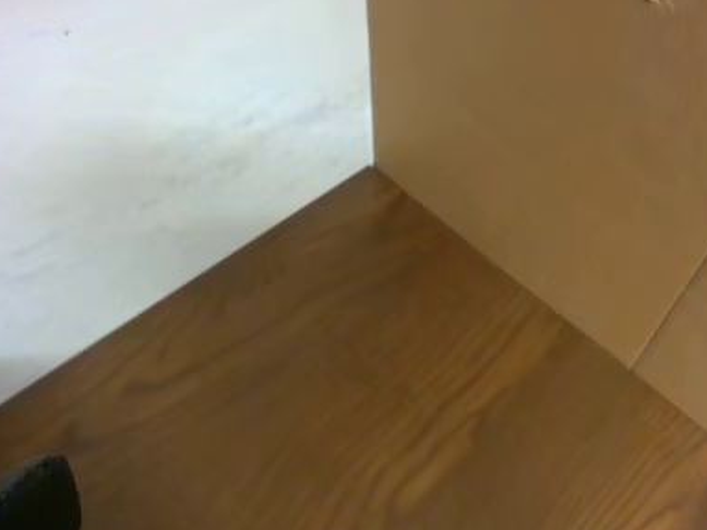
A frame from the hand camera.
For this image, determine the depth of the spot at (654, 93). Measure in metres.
0.401
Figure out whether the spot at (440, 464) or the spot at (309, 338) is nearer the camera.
spot at (440, 464)
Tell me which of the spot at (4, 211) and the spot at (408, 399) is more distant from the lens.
spot at (408, 399)
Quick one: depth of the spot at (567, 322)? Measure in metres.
0.640
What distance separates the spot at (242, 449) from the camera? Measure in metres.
0.589
